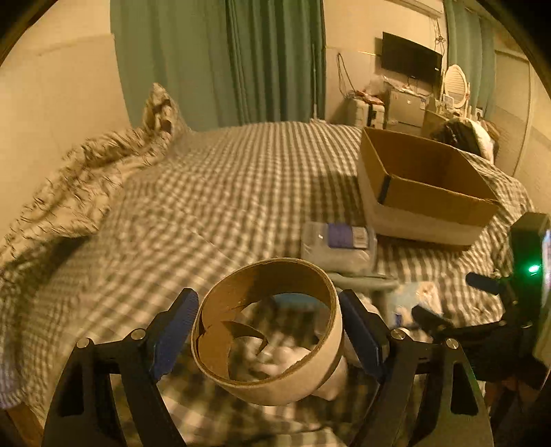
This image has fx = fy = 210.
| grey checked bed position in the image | (207, 193) |
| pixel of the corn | Not in this picture. |
